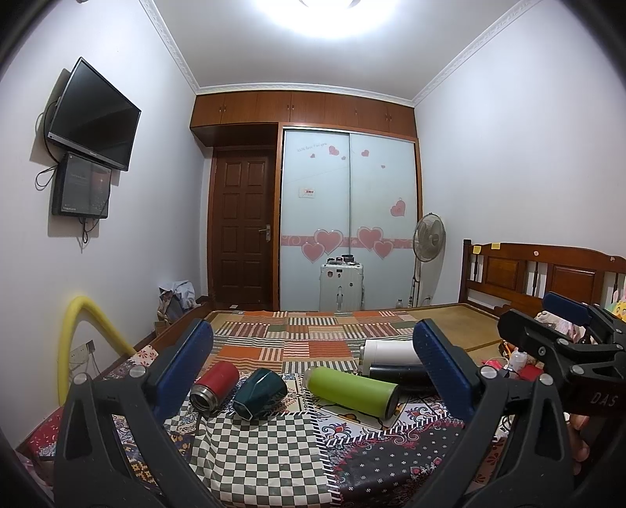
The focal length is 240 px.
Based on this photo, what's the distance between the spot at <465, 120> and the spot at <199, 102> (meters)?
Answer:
around 2.71 m
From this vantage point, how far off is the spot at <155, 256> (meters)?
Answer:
around 1.70 m
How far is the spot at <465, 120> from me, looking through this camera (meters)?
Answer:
around 1.51 m
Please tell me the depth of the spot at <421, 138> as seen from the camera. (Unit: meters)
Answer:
around 2.32 m
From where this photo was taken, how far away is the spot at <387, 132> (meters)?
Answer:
around 2.35 m
